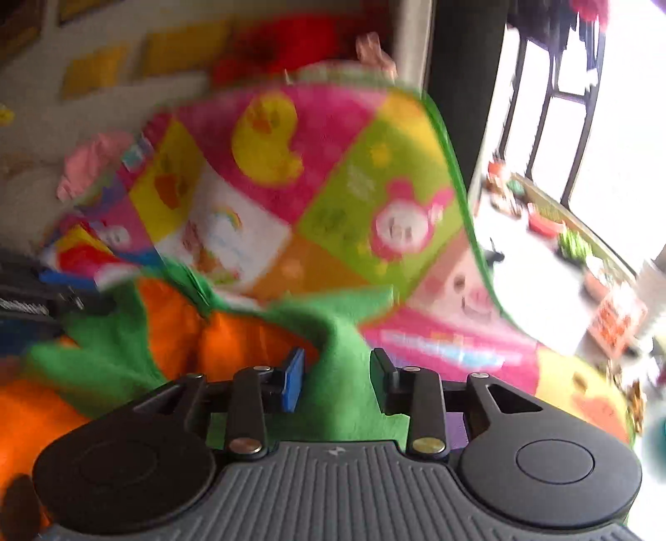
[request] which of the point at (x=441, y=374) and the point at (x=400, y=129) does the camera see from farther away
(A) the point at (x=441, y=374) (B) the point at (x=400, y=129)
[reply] B
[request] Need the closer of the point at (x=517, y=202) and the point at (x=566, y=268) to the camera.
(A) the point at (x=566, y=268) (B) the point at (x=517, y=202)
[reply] A
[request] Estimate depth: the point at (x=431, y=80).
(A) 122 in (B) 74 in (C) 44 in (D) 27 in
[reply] D
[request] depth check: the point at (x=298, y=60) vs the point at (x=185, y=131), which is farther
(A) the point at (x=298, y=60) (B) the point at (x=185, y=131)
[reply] A
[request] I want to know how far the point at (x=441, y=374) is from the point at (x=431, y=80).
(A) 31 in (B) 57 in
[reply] A
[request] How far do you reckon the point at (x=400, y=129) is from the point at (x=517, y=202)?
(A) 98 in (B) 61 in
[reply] A
